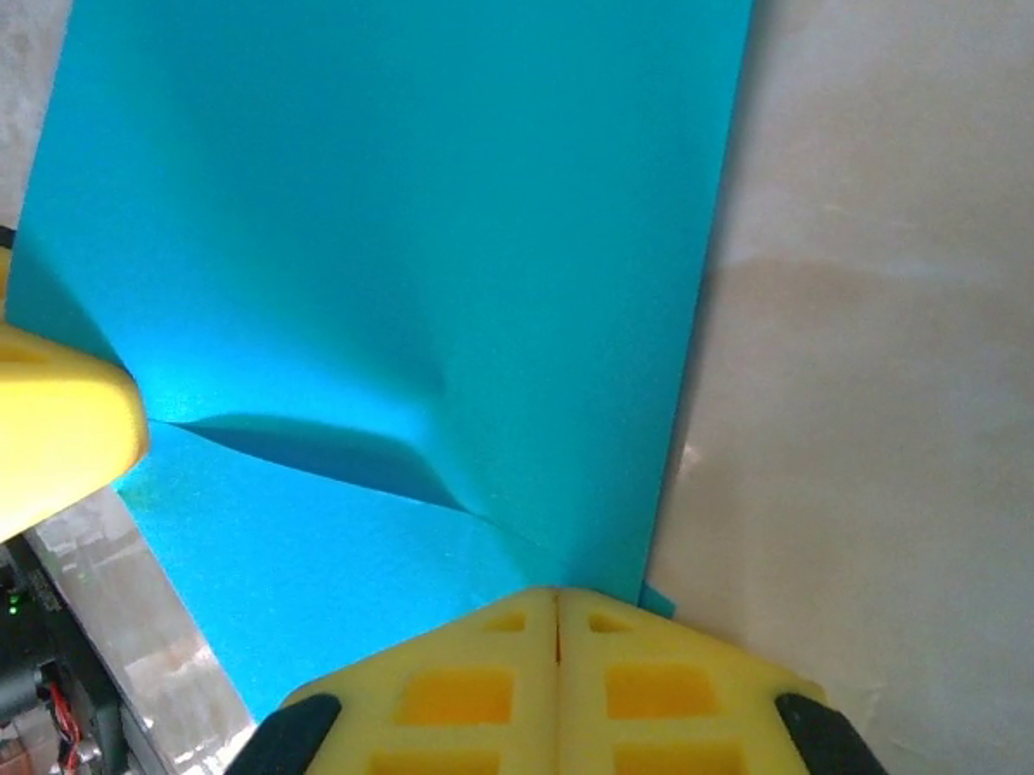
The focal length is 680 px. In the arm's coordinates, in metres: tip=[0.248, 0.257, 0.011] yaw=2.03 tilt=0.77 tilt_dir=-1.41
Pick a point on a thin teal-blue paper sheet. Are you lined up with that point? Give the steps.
Thin teal-blue paper sheet: pixel (374, 203)
Going straight down, the gripper lands at: (568, 617)
Gap right in the image ≈ -0.027 m
Gap up in the image ≈ 0.057 m
Image right, in the arm's axes = (cos(yaw), sin(yaw)) = (cos(2.03), sin(2.03)) = (-0.443, 0.896)
Image up, in the arm's axes = (-sin(yaw), cos(yaw)) = (-0.896, -0.443)
Move = gap right · image right + gap up · image up = -0.027 · (-0.443, 0.896) + 0.057 · (-0.896, -0.443) = (-0.039, -0.049) m
New position = tip + move = (0.248, 0.257) + (-0.039, -0.049) = (0.209, 0.208) m
Distance to move = √((-0.039)² + (-0.049)²) = 0.063 m
Lined up (within 0.02 m)? 0.063 ≥ 0.02, so no
